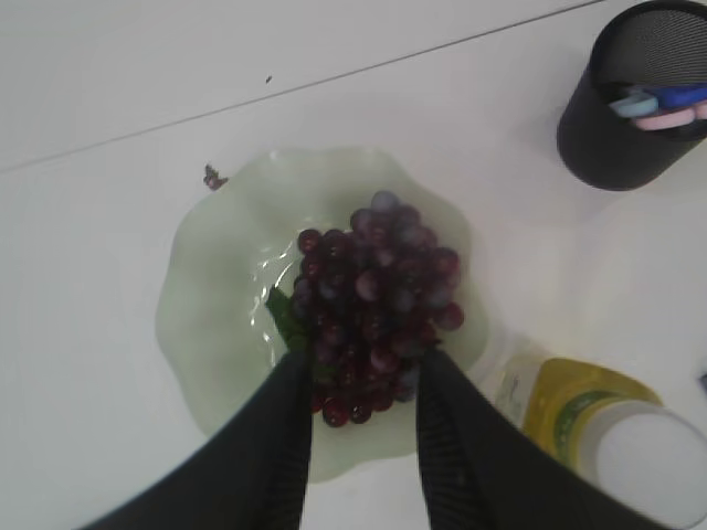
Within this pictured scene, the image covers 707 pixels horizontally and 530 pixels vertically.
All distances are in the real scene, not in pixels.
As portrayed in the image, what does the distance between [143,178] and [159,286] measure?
0.298 ft

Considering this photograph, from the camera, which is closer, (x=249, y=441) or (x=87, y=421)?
(x=249, y=441)

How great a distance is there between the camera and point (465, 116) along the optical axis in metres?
0.406

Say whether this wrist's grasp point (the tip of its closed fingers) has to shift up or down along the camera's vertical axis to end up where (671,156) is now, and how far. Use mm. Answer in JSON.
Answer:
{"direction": "up", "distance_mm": 83}

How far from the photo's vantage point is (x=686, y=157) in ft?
1.224

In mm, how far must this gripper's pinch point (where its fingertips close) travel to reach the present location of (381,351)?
201

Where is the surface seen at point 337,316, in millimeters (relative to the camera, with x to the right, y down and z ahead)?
(-10, 43, 335)

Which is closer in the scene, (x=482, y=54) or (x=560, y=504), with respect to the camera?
(x=560, y=504)

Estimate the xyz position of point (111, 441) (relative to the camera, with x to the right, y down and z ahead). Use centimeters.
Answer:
(-18.2, 14.5, 41.0)

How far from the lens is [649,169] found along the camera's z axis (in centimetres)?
33.4

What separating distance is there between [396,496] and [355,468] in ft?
0.106

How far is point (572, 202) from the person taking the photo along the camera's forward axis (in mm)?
382

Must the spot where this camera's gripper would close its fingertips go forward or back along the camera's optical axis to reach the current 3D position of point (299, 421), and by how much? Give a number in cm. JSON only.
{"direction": "back", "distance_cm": 2.0}

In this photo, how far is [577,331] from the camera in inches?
14.45

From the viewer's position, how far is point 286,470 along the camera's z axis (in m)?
0.089

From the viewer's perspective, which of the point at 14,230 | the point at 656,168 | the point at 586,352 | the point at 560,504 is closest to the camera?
the point at 560,504

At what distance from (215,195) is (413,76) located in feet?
0.576

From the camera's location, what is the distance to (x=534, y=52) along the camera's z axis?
40.5 centimetres

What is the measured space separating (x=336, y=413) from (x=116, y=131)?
0.964ft

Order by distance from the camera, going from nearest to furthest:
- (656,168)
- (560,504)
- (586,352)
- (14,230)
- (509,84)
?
(560,504)
(656,168)
(586,352)
(509,84)
(14,230)

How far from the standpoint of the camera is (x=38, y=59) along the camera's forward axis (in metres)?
0.482

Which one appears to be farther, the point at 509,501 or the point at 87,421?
the point at 87,421

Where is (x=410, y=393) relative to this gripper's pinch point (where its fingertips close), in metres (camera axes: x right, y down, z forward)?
(0.033, 0.062, 0.226)

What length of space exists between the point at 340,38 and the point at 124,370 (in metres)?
0.309

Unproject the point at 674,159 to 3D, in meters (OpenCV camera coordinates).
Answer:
(0.188, -0.051, 0.322)

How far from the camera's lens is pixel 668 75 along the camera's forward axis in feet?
1.038

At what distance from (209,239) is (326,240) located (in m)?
0.084
